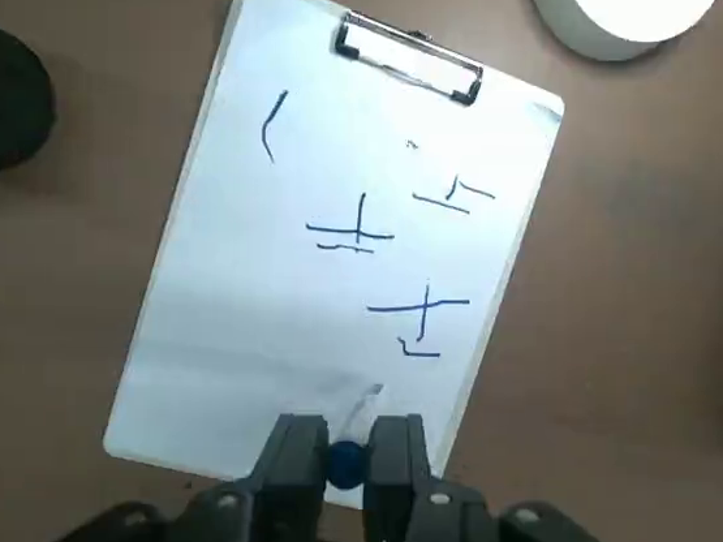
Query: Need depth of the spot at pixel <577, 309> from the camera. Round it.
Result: 0.35 m, roughly.
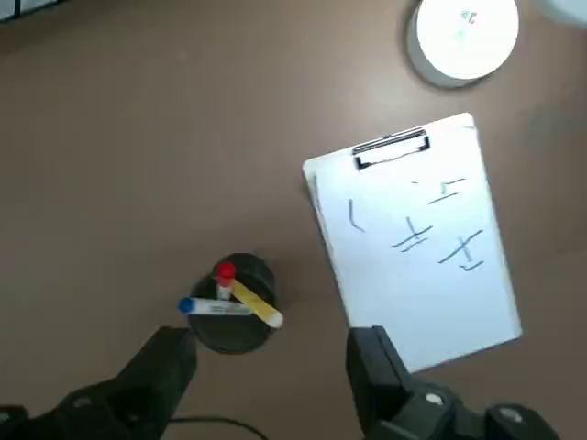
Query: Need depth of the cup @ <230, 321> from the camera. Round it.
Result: 0.38 m, roughly.
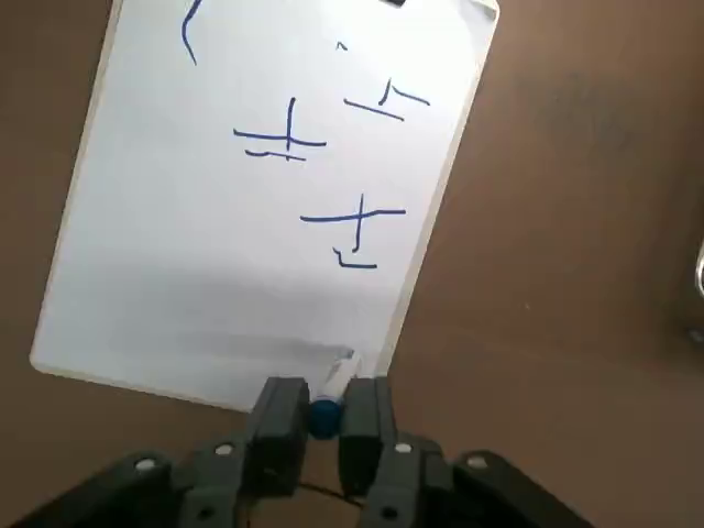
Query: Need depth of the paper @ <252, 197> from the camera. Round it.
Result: 0.27 m, roughly.
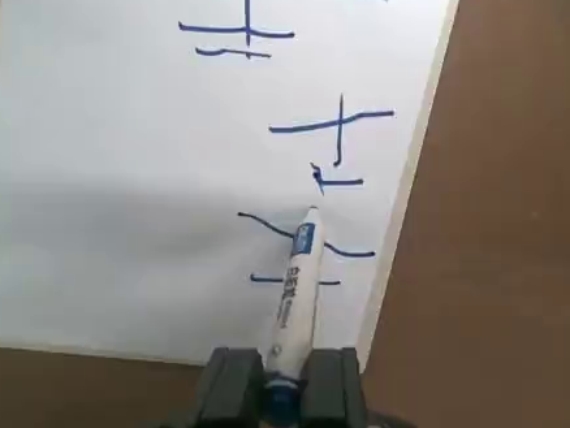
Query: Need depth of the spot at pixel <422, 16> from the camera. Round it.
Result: 0.27 m, roughly.
